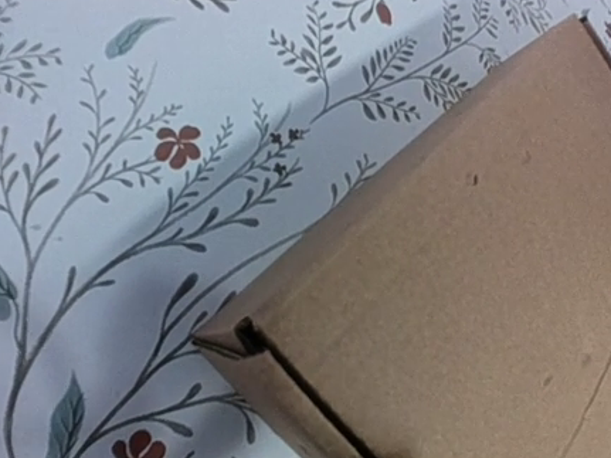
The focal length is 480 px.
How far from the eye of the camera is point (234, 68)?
148mm

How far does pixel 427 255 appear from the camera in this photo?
10.2 centimetres

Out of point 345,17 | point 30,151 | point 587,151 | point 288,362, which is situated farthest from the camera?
point 345,17

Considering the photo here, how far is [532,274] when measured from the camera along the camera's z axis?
115 millimetres

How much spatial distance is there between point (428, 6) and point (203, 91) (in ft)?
0.371

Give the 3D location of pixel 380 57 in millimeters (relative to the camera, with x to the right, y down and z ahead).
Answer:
(28, -65, 174)

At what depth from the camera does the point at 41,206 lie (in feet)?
0.383

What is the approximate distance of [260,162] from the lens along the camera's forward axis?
0.479 feet

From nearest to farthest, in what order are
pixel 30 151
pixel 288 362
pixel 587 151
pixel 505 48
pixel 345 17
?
pixel 288 362 → pixel 30 151 → pixel 587 151 → pixel 345 17 → pixel 505 48

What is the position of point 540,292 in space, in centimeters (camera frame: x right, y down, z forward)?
(6.2, 1.7, 11.5)

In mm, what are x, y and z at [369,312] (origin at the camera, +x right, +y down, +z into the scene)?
(13, 17, 94)

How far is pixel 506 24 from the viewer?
0.709 ft

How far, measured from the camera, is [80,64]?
127 mm

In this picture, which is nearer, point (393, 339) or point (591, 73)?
point (393, 339)

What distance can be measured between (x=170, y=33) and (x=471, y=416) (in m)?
0.138

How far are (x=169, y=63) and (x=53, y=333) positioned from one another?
0.085m

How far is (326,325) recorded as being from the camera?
3.54 inches

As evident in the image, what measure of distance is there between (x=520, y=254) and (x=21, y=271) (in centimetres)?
12.9

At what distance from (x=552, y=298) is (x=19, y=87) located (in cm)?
15.9

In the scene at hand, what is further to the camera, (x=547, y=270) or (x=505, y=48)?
(x=505, y=48)

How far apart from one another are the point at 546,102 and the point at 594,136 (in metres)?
0.026

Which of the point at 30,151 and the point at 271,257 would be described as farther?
the point at 271,257

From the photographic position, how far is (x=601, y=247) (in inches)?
5.16
